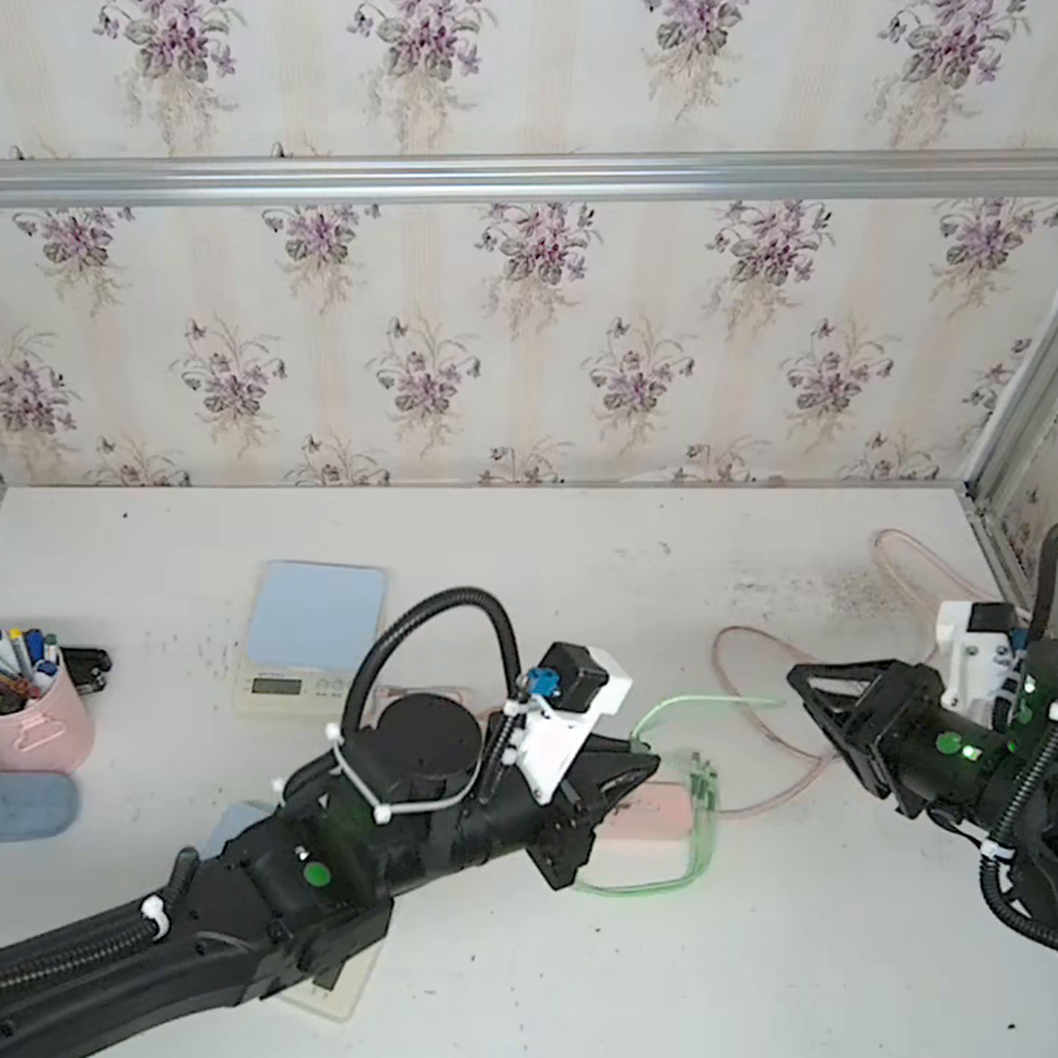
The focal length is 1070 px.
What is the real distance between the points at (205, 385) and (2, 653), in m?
0.38
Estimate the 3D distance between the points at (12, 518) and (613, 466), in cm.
68.4
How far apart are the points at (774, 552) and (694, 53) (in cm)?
51.6
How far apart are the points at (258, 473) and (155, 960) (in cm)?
80.4
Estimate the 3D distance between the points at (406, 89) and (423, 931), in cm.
72.4
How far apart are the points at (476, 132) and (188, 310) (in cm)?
34.1
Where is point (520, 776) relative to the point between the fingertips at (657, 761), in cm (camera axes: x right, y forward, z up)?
-9.4, -6.2, 0.1
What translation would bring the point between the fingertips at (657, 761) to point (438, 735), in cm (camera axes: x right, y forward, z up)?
-14.1, -13.7, 3.6
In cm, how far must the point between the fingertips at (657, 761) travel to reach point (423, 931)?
30.7
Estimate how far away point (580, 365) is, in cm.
114.6
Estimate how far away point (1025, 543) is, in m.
1.22
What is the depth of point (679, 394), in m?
1.18
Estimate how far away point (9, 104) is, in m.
0.92
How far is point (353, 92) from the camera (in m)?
0.94
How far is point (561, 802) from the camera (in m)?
0.62
